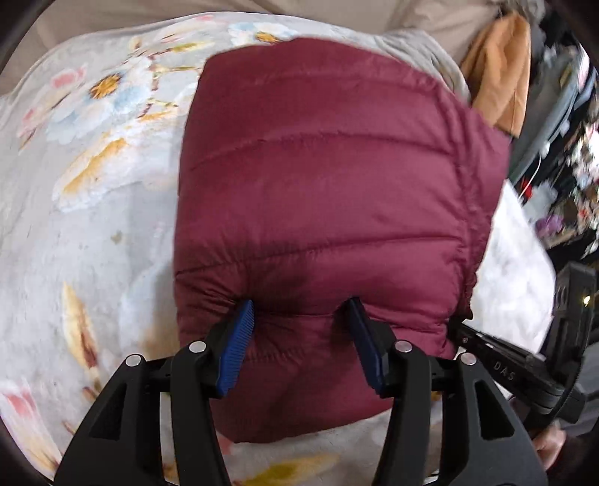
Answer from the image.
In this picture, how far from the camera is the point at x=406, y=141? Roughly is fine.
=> 12 centimeters.
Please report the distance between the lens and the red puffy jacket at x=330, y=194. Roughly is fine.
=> 11 centimeters.
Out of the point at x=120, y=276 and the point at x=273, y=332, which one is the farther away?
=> The point at x=120, y=276.
